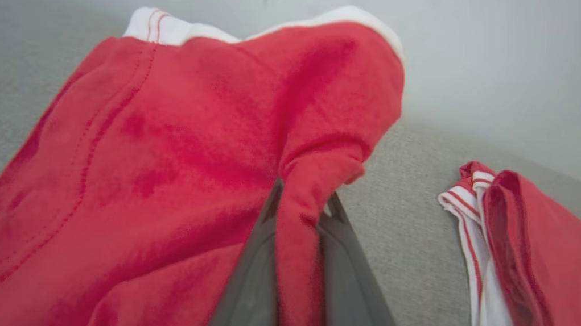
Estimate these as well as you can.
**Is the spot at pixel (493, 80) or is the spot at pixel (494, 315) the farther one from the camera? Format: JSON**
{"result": "spot at pixel (493, 80)"}

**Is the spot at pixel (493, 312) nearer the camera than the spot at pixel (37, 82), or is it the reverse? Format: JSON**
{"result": "spot at pixel (493, 312)"}

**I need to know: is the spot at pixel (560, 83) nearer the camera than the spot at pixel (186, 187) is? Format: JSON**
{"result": false}

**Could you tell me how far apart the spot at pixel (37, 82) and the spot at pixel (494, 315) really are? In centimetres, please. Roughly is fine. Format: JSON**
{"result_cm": 34}

